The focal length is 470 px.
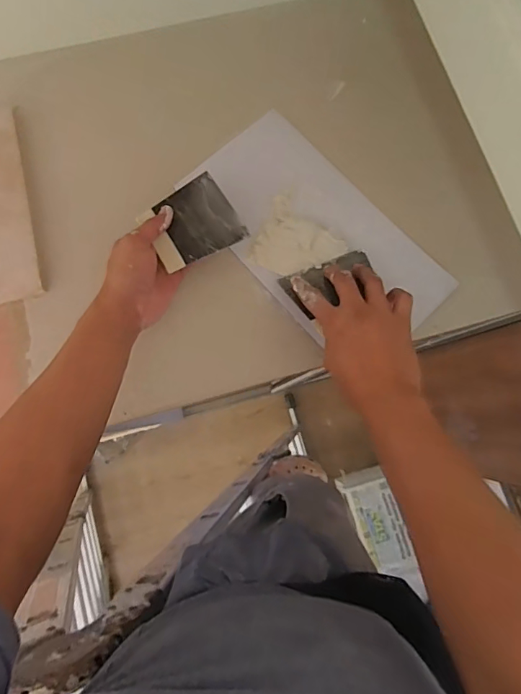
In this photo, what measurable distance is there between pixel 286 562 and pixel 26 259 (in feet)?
1.49

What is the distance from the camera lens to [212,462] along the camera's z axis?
2856 millimetres

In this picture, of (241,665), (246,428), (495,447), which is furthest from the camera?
(246,428)

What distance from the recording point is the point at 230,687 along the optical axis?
308 millimetres

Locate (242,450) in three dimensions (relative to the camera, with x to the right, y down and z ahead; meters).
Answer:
(-0.122, 0.572, 2.816)

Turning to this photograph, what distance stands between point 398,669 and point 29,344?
0.46m

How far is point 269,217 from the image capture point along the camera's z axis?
1.851 ft

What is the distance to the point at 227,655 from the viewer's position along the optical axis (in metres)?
0.34

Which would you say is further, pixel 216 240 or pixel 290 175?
pixel 290 175

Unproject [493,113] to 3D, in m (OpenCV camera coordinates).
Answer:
(0.198, -0.202, 0.390)

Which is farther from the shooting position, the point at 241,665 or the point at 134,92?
the point at 134,92

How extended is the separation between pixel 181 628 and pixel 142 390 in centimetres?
24.3

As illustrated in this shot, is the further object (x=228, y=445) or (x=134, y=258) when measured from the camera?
(x=228, y=445)

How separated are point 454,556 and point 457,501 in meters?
0.04

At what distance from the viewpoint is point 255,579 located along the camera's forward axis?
52.3 cm

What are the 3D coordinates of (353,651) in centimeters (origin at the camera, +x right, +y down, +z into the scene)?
(6.1, 20.6, 36.1)

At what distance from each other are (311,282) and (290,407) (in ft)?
7.20

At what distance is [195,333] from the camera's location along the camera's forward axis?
56.4 cm

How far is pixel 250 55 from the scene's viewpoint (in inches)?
27.67

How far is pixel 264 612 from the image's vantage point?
0.39m

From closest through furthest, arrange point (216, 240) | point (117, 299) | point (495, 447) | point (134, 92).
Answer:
1. point (117, 299)
2. point (216, 240)
3. point (134, 92)
4. point (495, 447)

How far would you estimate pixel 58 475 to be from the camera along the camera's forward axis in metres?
0.38

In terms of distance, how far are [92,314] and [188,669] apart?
0.952ft
